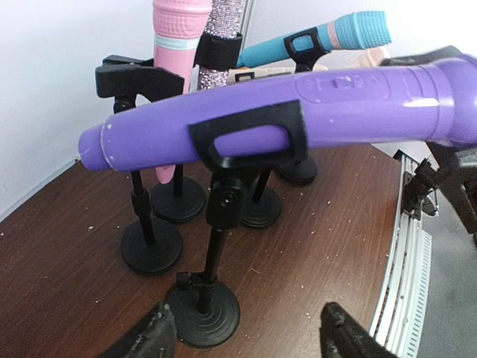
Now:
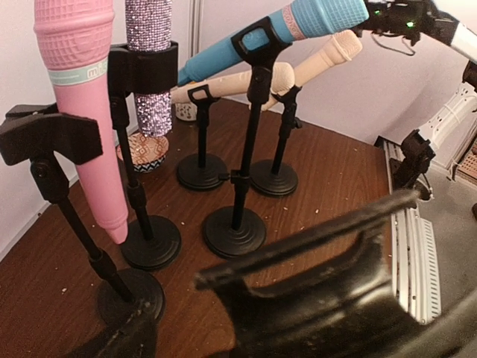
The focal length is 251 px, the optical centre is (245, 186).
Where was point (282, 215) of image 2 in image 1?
[298, 199]
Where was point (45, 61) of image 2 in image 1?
[157, 28]
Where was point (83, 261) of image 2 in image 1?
[113, 205]
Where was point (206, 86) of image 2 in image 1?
[252, 73]
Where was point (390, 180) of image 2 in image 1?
[401, 190]
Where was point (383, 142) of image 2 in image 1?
[401, 156]
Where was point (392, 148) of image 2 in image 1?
[409, 163]
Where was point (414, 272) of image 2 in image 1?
[406, 275]
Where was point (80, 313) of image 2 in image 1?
[102, 250]
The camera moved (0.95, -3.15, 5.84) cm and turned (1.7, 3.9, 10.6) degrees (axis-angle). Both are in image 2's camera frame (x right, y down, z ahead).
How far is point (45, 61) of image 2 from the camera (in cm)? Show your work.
Match in image 1: (157, 28)
Lens distortion: too large to triangulate
Estimated depth ≈ 9.0 cm
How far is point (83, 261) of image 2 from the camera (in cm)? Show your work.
Match in image 1: (113, 205)
Lens distortion: too large to triangulate
Estimated depth ≈ 36.4 cm
